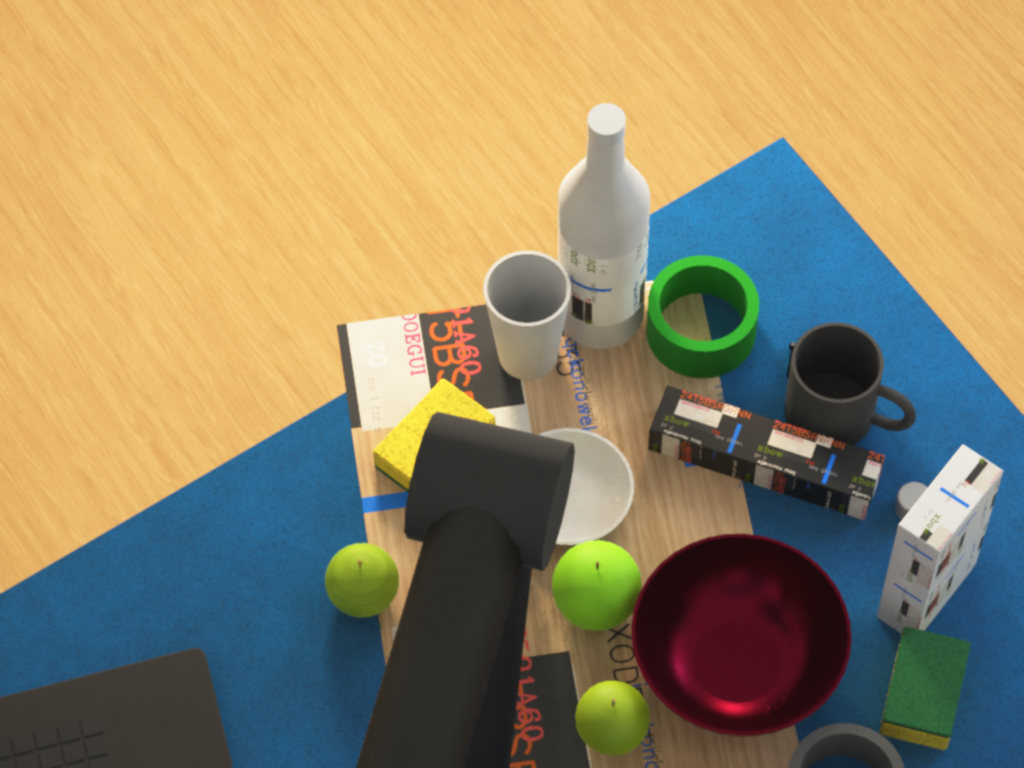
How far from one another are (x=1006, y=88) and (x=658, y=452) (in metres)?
1.416

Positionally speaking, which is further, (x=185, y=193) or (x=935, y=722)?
(x=185, y=193)

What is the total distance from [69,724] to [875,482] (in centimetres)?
69.7

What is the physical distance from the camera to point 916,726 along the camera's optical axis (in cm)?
234.2

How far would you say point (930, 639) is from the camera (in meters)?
2.378

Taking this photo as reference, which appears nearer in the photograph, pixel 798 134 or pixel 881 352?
pixel 881 352

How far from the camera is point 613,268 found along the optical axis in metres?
2.433

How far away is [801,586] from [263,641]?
1.468ft

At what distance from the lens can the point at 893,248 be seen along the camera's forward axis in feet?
11.908

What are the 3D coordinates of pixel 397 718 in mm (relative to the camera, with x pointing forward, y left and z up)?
(1857, 73, -213)

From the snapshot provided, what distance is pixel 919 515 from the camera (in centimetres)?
227.5

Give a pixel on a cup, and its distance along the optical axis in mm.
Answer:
(527, 311), 2534 mm

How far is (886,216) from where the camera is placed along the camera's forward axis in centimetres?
365.2

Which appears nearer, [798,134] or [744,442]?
[744,442]

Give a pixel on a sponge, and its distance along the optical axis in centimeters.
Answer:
(925, 688), 235.8 centimeters

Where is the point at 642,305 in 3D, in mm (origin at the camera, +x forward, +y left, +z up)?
(2533, -113, 68)

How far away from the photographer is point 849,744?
7.681 ft

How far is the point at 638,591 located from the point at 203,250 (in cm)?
138.5

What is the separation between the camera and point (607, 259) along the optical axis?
95.24 inches
